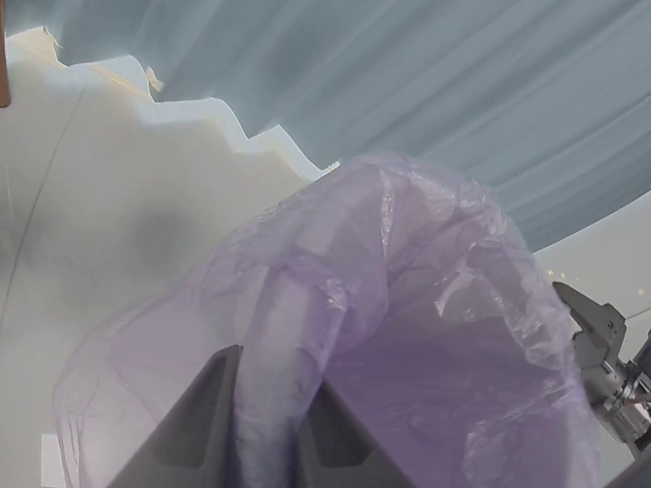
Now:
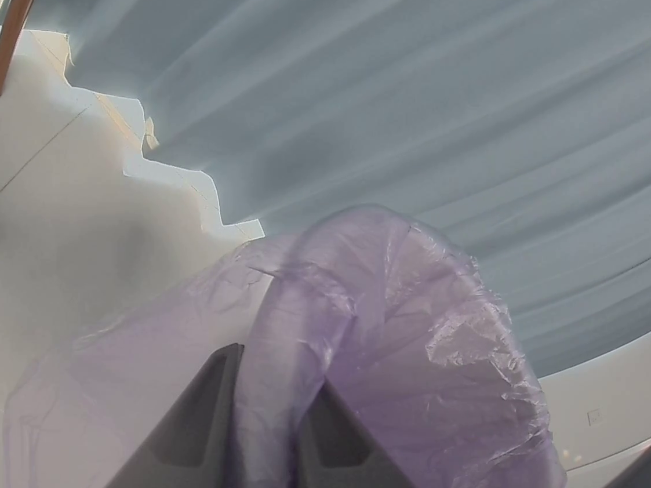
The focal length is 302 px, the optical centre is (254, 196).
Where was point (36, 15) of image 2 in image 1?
[10, 21]
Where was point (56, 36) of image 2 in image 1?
[34, 32]
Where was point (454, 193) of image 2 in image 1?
[455, 40]
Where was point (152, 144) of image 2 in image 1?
[158, 87]
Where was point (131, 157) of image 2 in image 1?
[144, 106]
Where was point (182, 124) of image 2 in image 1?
[177, 59]
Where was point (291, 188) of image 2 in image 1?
[297, 82]
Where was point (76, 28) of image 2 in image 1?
[50, 16]
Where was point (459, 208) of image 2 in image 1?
[465, 53]
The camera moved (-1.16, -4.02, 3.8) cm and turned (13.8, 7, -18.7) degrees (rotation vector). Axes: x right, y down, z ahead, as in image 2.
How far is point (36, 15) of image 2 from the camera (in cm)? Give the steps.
In image 1: (10, 21)
Lens distortion: too large to triangulate
Depth by eye ~ 40.0 cm
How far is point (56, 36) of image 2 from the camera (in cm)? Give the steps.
In image 1: (34, 32)
Lens distortion: too large to triangulate
Depth by eye ~ 47.4 cm
